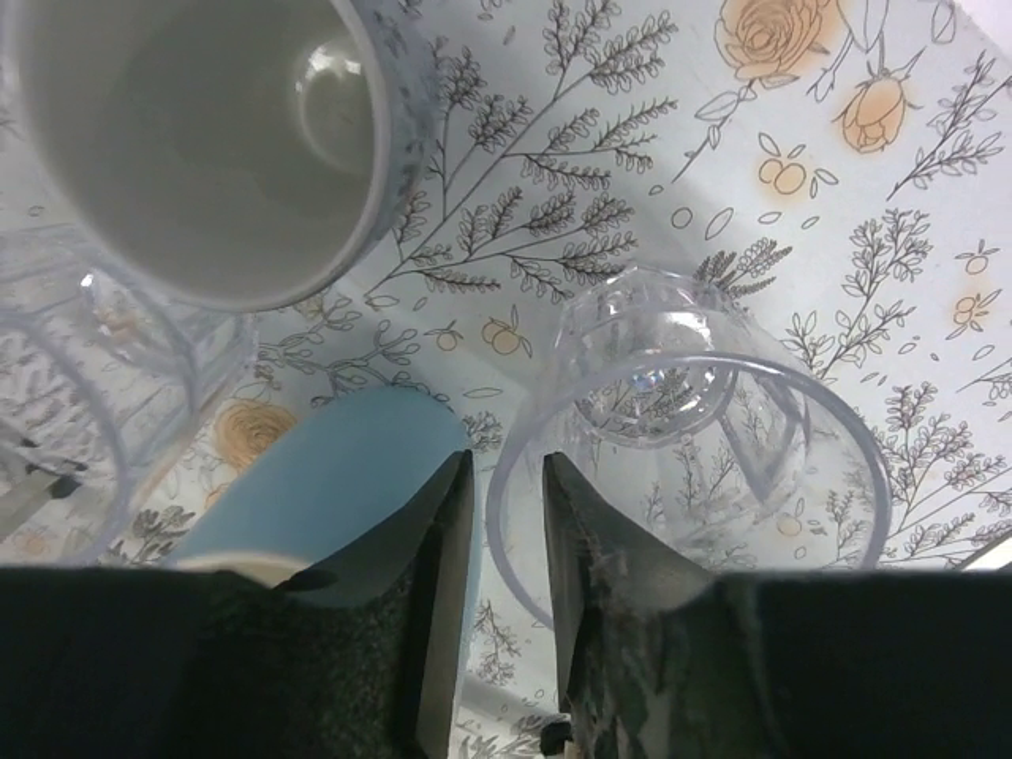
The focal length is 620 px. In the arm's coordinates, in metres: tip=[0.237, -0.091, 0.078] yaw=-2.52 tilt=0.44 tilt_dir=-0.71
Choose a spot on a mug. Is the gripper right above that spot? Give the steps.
Mug: at (237, 146)
Where the gripper would land: (534, 351)
Gap right in the picture ≈ -0.073 m
Gap up in the picture ≈ 0.070 m
Picture right, in the arm's axes = (cos(yaw), sin(yaw)) = (cos(-2.52), sin(-2.52)) = (-0.813, -0.582)
Picture up, in the arm's axes = (-sin(yaw), cos(yaw)) = (0.582, -0.813)
Move = gap right * picture right + gap up * picture up = -0.073 * (-0.813, -0.582) + 0.070 * (0.582, -0.813) = (0.100, -0.014) m
Target = tip + move = (0.237, -0.091) + (0.100, -0.014) = (0.337, -0.105) m
Length of the move = sqrt(0.100^2 + (-0.014)^2) = 0.101 m
Lined up (within 0.02 m)? 0.101 >= 0.02, so no
